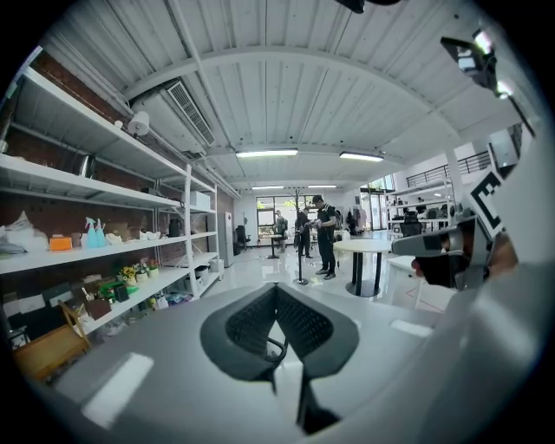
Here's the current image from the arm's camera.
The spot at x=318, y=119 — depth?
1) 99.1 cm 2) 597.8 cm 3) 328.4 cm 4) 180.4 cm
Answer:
4) 180.4 cm
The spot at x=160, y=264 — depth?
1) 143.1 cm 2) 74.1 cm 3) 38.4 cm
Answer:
1) 143.1 cm
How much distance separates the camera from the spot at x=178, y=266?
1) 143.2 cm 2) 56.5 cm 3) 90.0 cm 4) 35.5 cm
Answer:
1) 143.2 cm
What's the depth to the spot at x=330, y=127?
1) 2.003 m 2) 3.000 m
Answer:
1) 2.003 m
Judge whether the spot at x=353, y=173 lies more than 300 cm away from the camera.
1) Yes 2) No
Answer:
1) Yes
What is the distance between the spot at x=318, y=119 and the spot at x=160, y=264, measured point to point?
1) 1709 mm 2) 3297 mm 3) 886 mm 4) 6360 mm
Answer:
2) 3297 mm
